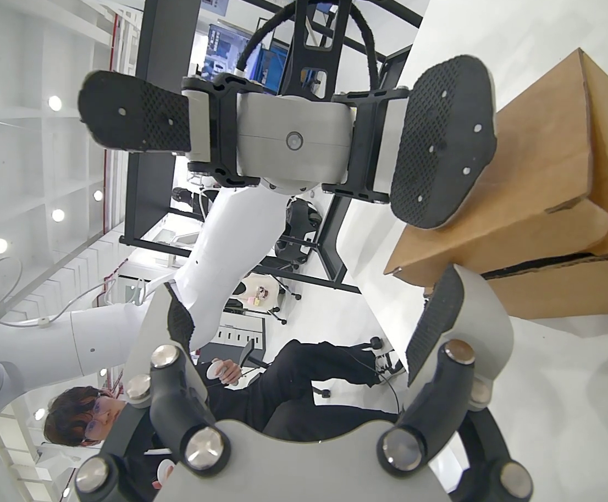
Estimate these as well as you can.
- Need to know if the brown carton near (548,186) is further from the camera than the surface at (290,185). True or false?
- False
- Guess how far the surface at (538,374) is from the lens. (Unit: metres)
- The surface at (538,374) sits about 0.142 m away.
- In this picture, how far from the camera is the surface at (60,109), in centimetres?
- Depth: 328.7 cm.
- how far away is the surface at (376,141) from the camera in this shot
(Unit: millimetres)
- About 126 mm.
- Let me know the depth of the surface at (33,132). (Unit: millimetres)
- The surface at (33,132) sits about 2990 mm away.
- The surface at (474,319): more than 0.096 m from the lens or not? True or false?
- False
